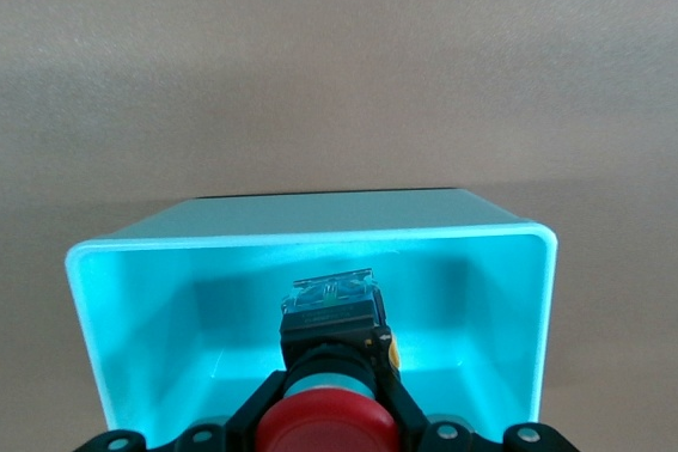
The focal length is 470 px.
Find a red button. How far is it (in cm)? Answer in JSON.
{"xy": [327, 441], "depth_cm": 11.6}
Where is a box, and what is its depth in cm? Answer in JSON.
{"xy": [177, 292], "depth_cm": 20.1}
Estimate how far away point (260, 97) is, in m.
0.19
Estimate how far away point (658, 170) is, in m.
0.21
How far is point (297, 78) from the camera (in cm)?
18.9
